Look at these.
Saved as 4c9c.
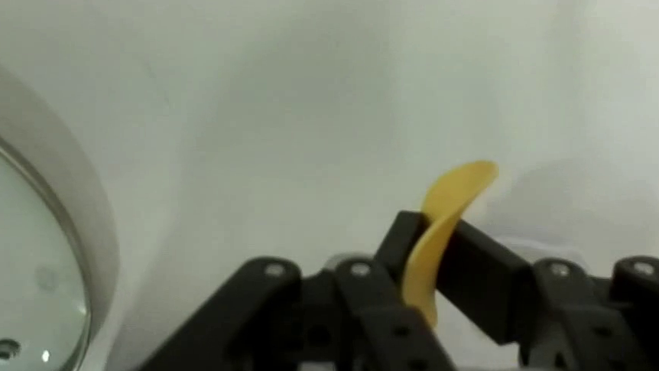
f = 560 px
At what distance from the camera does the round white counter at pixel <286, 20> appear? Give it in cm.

19 centimetres.

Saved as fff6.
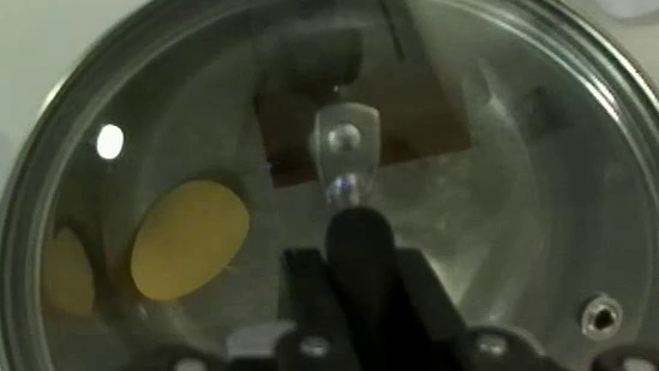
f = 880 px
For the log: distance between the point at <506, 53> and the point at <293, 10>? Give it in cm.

5 centimetres.

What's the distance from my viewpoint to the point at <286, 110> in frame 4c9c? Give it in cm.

21 centimetres.

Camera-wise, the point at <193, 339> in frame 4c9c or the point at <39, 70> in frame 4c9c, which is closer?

The point at <193, 339> in frame 4c9c.

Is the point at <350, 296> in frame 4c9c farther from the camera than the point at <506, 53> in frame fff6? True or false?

False.

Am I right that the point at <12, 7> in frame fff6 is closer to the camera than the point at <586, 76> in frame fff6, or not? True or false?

False.

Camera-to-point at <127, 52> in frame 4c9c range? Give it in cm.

20 centimetres.

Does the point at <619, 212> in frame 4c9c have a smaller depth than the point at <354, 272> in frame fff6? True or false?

False.

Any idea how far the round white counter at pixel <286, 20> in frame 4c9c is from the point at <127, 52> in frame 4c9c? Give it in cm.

6 centimetres.

